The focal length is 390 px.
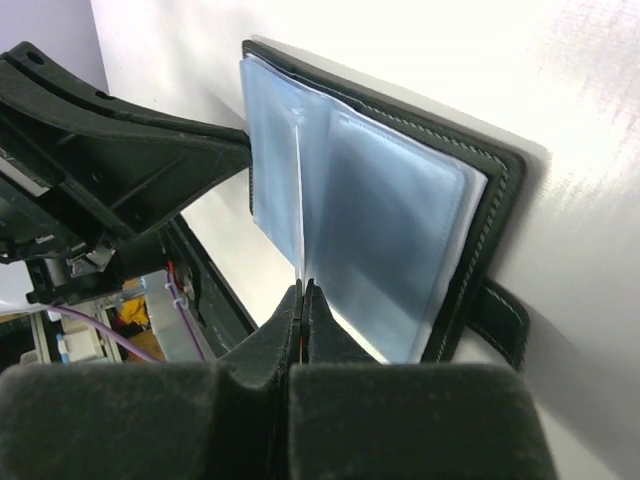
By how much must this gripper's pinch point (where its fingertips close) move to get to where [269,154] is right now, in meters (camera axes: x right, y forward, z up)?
(-0.020, 0.047, 0.063)

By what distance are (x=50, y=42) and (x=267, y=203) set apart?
1.780 feet

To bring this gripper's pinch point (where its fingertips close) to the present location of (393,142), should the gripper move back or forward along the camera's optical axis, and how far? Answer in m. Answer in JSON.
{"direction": "back", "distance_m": 0.021}

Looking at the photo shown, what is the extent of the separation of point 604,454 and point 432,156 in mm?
96

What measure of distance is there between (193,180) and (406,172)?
137mm

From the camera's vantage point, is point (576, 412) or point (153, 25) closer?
point (576, 412)

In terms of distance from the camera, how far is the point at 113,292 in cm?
45.6

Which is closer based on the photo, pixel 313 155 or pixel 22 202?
pixel 313 155

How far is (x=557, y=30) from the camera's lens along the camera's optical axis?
8.8 cm

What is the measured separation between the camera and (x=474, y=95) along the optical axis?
0.11 m

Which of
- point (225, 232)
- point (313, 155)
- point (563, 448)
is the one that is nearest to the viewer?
point (563, 448)

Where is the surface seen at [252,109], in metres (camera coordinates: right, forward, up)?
(-0.036, 0.199, 0.067)

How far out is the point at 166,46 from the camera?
31.1cm

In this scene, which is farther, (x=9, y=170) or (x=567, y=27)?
(x=9, y=170)

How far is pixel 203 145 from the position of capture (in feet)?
0.68

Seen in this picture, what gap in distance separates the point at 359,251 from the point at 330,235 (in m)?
0.02

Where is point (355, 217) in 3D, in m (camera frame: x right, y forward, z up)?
(0.013, 0.155, 0.010)

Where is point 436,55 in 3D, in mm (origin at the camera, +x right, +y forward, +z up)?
(34, 115, 55)

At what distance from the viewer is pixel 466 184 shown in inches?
4.32

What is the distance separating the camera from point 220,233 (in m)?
0.33

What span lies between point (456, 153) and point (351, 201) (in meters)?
0.05

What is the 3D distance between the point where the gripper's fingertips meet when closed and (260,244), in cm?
12.3

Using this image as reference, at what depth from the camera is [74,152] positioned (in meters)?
0.19

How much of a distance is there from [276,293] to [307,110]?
146 millimetres

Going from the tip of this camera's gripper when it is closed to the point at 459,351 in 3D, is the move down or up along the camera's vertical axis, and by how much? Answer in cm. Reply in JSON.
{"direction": "down", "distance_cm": 2.0}

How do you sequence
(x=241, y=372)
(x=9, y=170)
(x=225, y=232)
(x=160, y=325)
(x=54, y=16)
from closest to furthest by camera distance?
(x=241, y=372) < (x=9, y=170) < (x=225, y=232) < (x=54, y=16) < (x=160, y=325)

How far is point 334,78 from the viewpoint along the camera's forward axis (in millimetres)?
155
